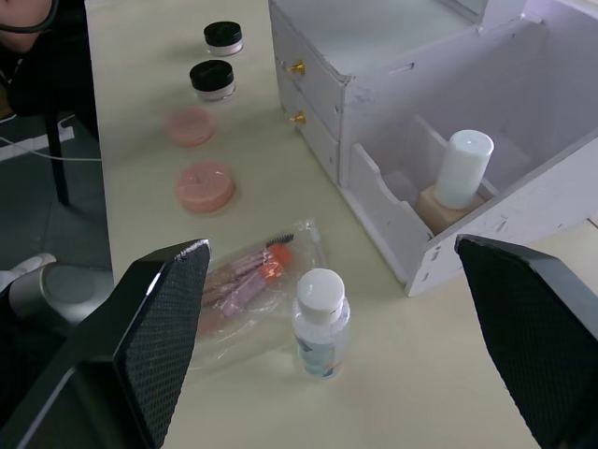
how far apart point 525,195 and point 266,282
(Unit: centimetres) Roughly 18.8 centimeters
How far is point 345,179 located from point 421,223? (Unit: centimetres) Roughly 10.0 centimeters
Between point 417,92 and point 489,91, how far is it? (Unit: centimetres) Roughly 7.9 centimeters
